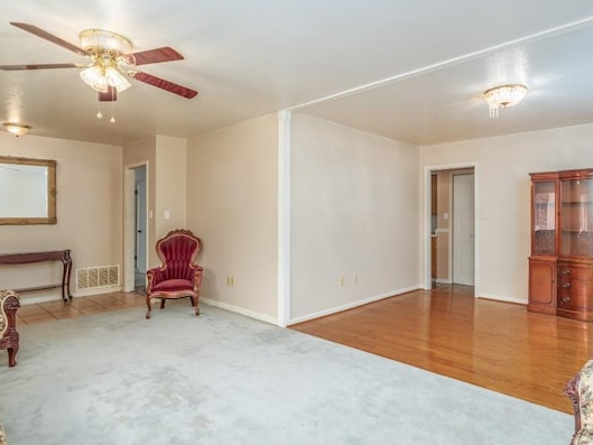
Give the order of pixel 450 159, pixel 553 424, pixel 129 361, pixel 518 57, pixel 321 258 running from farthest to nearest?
1. pixel 450 159
2. pixel 321 258
3. pixel 129 361
4. pixel 518 57
5. pixel 553 424

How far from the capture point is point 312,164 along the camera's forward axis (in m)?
4.62

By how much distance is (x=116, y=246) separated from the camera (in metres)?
6.41

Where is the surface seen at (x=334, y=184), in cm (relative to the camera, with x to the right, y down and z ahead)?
(50, -50, 489)

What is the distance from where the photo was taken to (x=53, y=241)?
229 inches

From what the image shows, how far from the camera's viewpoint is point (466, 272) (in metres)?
6.77

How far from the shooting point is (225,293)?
511 cm

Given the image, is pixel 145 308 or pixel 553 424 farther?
pixel 145 308

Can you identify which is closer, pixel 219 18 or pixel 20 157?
pixel 219 18

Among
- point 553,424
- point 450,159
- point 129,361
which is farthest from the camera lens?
point 450,159

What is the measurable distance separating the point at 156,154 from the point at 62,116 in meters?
1.27

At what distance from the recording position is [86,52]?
244cm

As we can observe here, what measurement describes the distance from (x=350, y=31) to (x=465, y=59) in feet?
3.26

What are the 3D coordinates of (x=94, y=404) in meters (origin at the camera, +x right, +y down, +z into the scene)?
(-1.33, 1.20, 2.53)

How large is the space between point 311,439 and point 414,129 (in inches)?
166

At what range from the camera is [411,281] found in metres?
6.23

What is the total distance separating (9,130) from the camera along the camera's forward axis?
488 cm

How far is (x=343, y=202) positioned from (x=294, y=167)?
0.95m

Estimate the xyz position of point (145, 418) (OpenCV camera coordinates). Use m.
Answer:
(-0.93, 1.21, 2.34)

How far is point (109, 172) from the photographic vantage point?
20.8ft

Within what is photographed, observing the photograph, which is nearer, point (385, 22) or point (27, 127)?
point (385, 22)

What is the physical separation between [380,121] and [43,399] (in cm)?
429

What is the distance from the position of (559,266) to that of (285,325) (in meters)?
3.59
